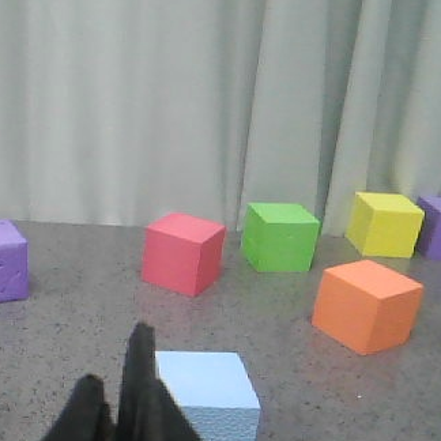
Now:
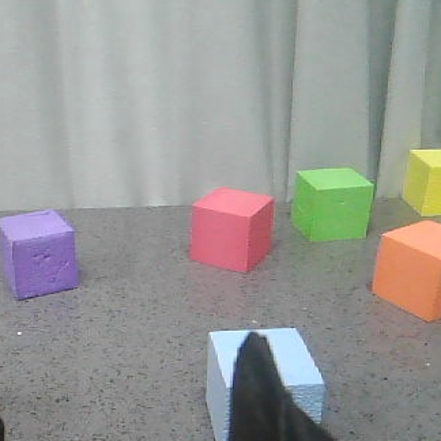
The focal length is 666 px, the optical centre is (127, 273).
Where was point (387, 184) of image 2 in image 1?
[332, 222]
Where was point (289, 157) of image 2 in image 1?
[242, 188]
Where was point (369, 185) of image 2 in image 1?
[315, 222]
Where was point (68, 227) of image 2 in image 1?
[22, 239]
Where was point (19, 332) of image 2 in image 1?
out of view
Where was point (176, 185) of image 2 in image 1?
[132, 206]
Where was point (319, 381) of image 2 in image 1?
[255, 406]
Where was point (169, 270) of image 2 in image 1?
[119, 288]
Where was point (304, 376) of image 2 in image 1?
[242, 399]
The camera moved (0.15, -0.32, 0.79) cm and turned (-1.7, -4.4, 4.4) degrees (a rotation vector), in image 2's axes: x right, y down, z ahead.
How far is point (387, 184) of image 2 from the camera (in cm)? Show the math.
Match in image 1: (332, 222)
Lens distortion: small
Corrected for the turn = (332, 222) rotated by (1.7, 4.4, -4.4) degrees = (385, 182)
Shift in x = 385 − 387 = -2 px, too small to triangulate
Estimated depth ≈ 80.5 cm
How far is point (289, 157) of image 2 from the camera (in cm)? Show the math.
Match in image 1: (242, 188)
Lens distortion: small
Corrected for the turn = (242, 188) rotated by (1.7, 4.4, -4.4) degrees = (288, 156)
Shift in x = 288 − 289 = -1 px, too small to triangulate
Estimated depth ≈ 78.4 cm
